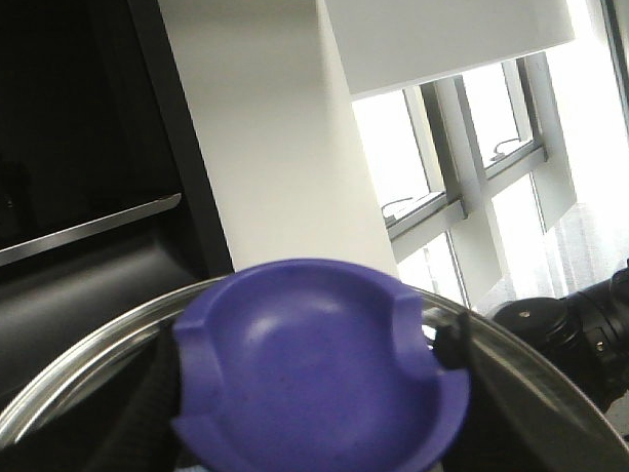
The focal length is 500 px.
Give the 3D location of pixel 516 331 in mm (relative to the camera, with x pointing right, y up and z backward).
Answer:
(119, -56, -303)

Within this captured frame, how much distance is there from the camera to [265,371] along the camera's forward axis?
0.360ft

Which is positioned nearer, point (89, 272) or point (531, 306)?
point (531, 306)

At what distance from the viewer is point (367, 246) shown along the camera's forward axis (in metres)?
0.850

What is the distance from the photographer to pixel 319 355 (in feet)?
0.374

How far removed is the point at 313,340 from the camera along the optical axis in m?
0.117

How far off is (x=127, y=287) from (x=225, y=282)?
429mm

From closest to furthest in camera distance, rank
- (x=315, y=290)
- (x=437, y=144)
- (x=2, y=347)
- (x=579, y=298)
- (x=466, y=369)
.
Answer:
(x=466, y=369)
(x=315, y=290)
(x=579, y=298)
(x=2, y=347)
(x=437, y=144)

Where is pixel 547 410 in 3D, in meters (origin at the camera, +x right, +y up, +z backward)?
(0.035, -0.026, -0.079)

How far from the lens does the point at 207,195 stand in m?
0.546

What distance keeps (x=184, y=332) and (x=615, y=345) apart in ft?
0.881

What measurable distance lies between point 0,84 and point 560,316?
48.4 centimetres

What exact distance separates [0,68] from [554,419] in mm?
520

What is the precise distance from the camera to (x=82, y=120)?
49.7 centimetres

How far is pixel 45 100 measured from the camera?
47.4 centimetres

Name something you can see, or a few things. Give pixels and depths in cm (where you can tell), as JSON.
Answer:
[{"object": "purple-blue knob", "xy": [316, 372], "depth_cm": 11.1}, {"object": "glass lid", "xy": [521, 368]}]

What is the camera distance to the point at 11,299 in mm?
444

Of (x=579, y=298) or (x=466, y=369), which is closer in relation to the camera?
(x=466, y=369)
